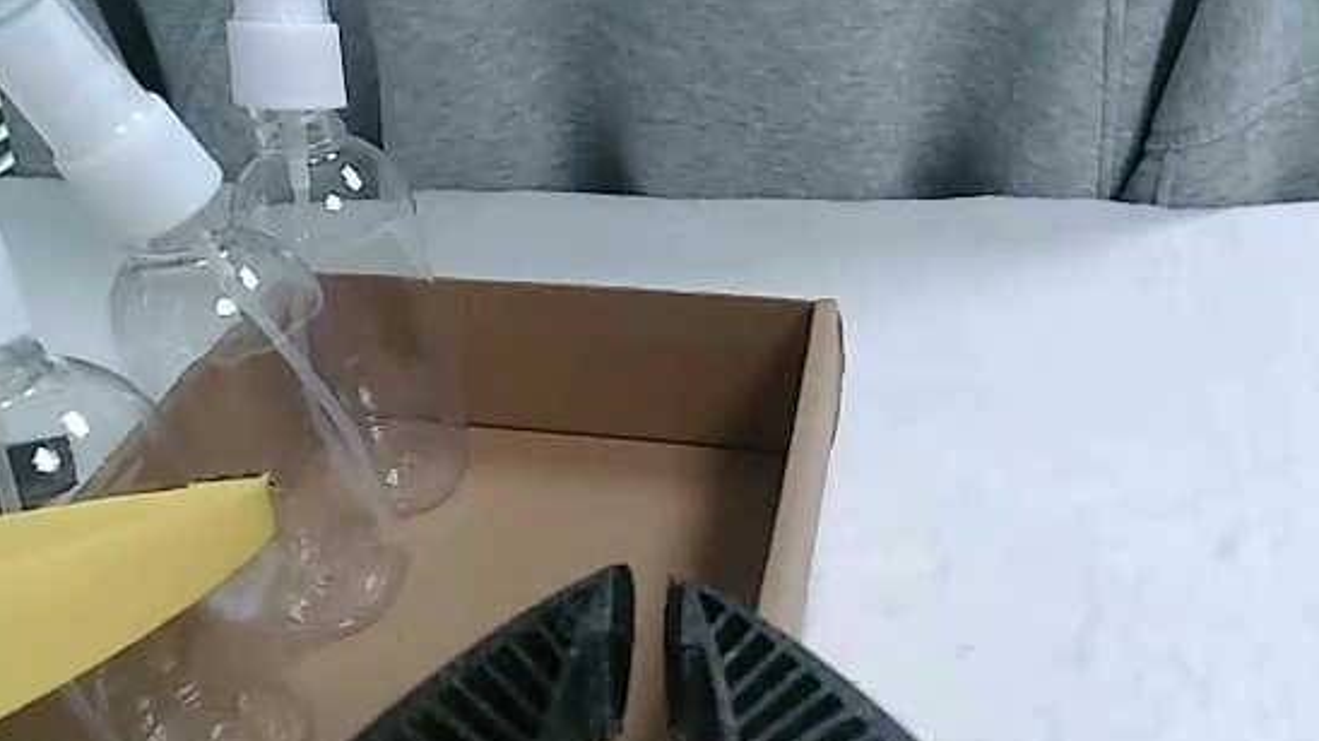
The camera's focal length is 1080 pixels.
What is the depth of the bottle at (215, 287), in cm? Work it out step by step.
True size ≈ 4.1 cm
Edges: (116, 338), (287, 251)
Size in the image = √((287 − 116)² + (338 − 251)²) = 192 px
Distance = focal length × true size ÷ size in the image = 1080 × 4.1 ÷ 192 = 23.1 cm
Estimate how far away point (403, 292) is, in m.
0.296
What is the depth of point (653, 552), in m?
0.311
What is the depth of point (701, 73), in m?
0.455
